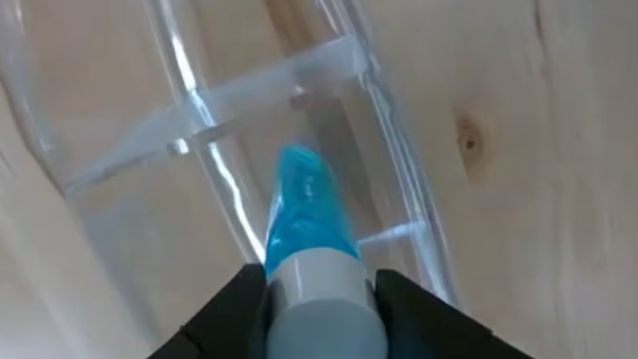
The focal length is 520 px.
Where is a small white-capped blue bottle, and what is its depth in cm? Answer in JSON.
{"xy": [326, 332], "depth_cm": 8.3}
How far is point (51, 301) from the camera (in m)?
0.212
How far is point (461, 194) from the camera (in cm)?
17.3
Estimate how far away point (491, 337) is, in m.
0.074
